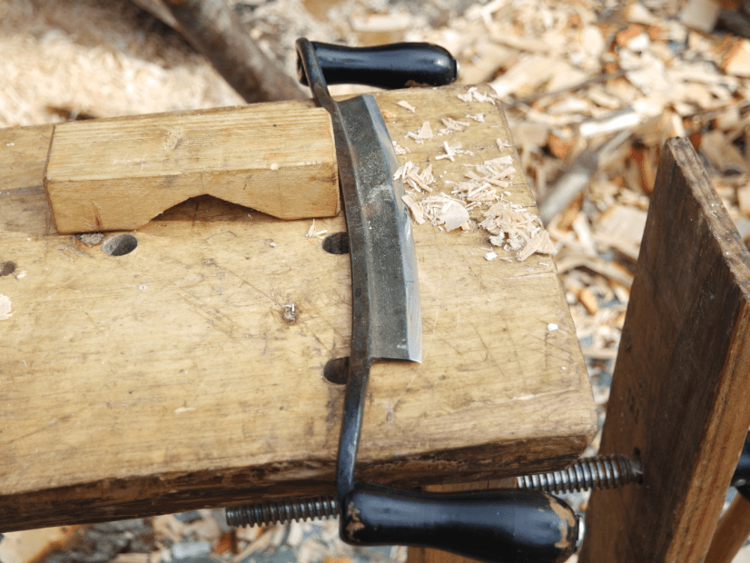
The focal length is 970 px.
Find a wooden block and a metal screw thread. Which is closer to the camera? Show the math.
Wooden block: at (192, 166), depth ≈ 71.4 cm
Metal screw thread: at (546, 480), depth ≈ 78.8 cm
Compare the depths: 71.4 < 78.8
Closer to the camera: wooden block
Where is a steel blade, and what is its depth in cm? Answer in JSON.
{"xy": [379, 238], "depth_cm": 70.5}
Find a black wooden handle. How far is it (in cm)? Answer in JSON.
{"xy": [384, 64], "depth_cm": 84.1}
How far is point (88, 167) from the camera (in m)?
0.713
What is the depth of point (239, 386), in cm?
65.6
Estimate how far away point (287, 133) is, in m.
0.737
